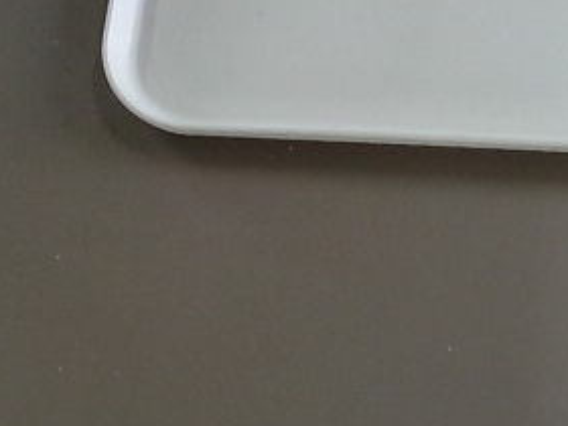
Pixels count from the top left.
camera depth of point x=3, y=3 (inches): 14.1
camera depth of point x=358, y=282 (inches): 12.4
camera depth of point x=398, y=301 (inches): 12.3
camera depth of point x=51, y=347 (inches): 12.5
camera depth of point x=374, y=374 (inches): 12.0
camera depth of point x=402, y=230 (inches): 12.5
